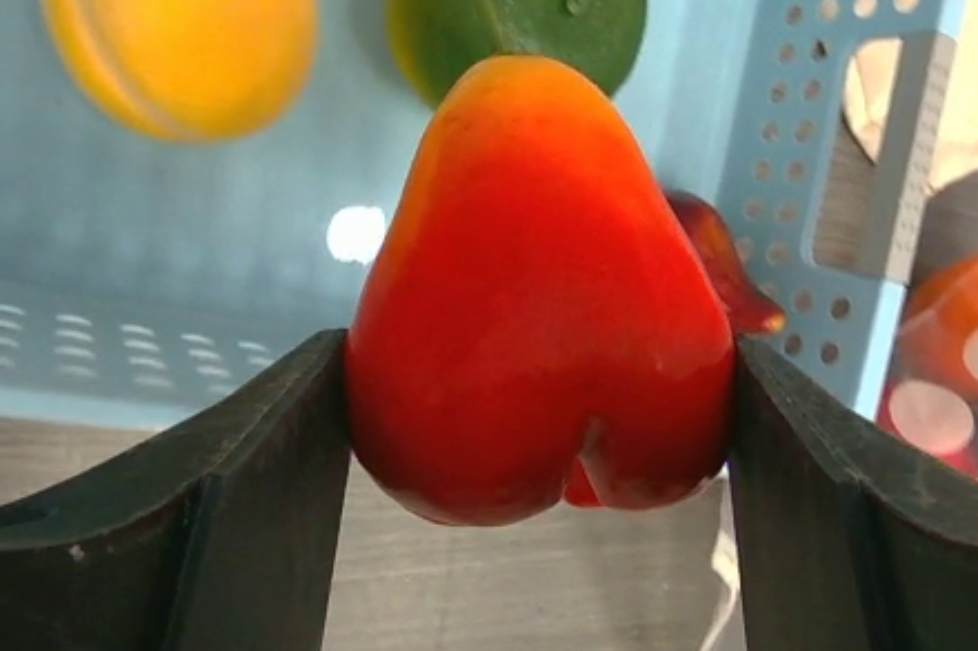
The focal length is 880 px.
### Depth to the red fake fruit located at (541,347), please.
11.7 centimeters.

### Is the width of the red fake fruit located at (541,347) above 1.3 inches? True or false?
True.

